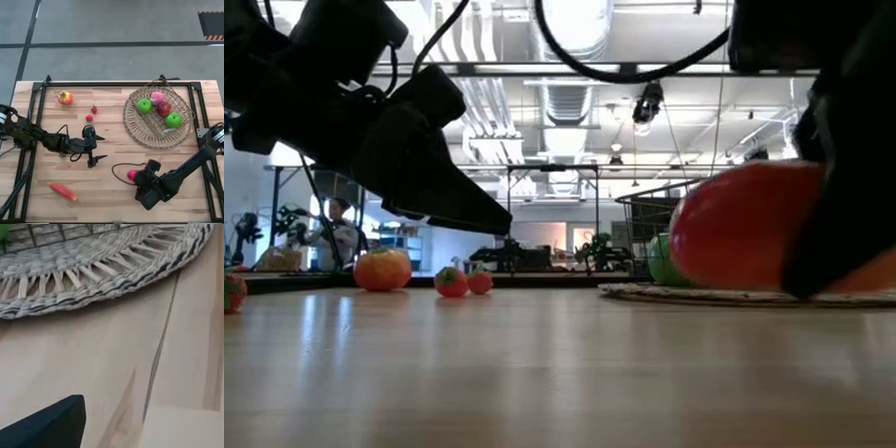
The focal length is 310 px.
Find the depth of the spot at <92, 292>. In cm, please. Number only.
25.6
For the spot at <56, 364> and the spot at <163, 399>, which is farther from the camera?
spot at <56, 364>
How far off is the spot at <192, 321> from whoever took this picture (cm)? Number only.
23.1
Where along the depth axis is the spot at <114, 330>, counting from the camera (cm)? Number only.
23.7
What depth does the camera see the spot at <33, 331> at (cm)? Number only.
25.0
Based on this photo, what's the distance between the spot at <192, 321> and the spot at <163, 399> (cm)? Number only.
7.3
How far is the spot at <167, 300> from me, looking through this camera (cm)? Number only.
25.3
